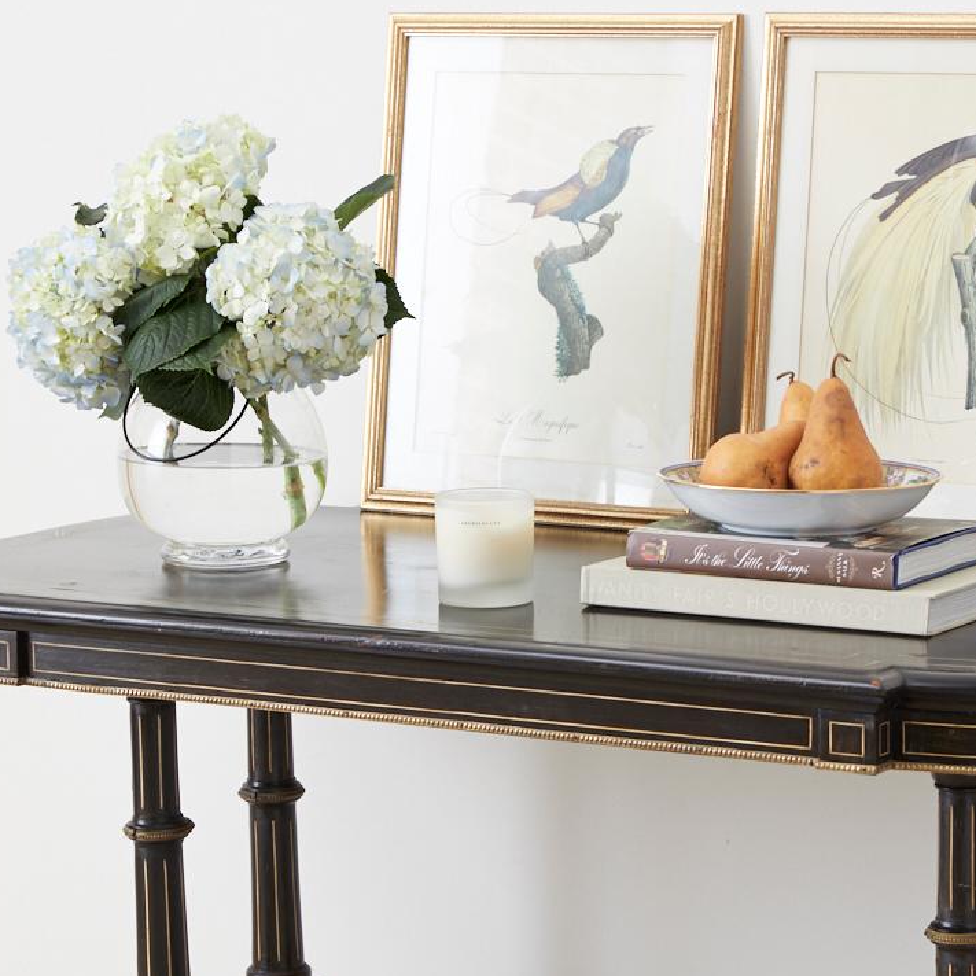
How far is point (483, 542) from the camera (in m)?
2.141
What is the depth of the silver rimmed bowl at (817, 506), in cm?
211.1
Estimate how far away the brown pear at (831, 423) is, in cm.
212.1
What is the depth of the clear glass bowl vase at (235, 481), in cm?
235.5
